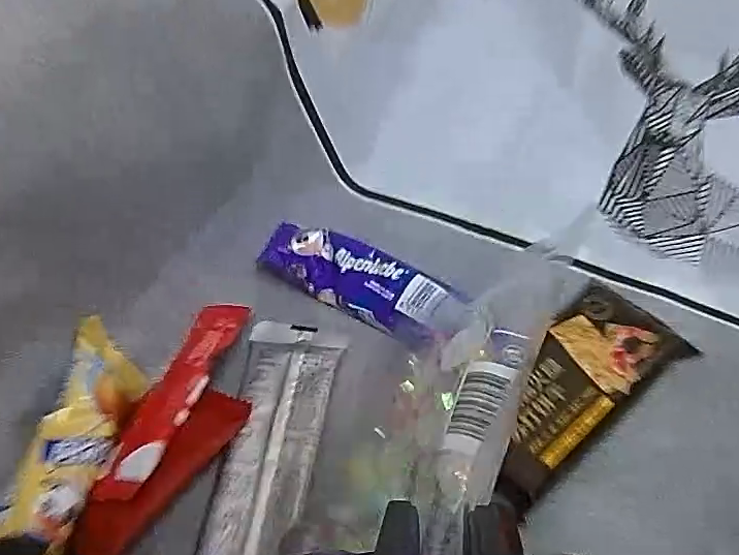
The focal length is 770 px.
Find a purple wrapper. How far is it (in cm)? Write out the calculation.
Position in the image: (358, 277)
Opposite edges: (348, 314), (379, 249)
Size in pixels = √((379 − 348)² + (314 − 249)²) = 72 px
Real size ≈ 3.0 cm
Depth = focal length × real size ÷ size in pixels = 770 × 3.0 ÷ 72 = 32.1 cm
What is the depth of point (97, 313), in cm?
26.5
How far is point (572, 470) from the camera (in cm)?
27.5
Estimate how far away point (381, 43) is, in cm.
36.4
